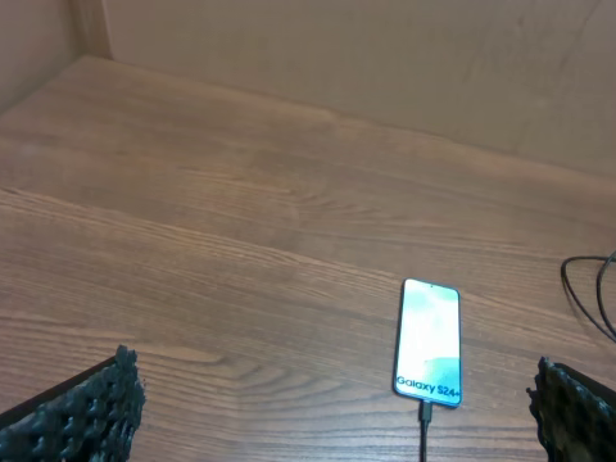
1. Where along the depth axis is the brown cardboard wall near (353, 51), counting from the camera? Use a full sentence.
The brown cardboard wall near (353, 51) has a depth from the camera of 28.8 in.
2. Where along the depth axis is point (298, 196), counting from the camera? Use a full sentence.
Point (298, 196) has a depth from the camera of 25.0 in.
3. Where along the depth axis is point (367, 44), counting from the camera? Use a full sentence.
Point (367, 44) has a depth from the camera of 28.2 in.
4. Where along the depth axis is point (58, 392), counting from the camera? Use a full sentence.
Point (58, 392) has a depth from the camera of 3.0 in.
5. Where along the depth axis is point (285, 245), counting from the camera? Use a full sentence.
Point (285, 245) has a depth from the camera of 22.3 in.
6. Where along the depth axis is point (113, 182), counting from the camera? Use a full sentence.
Point (113, 182) has a depth from the camera of 24.0 in.
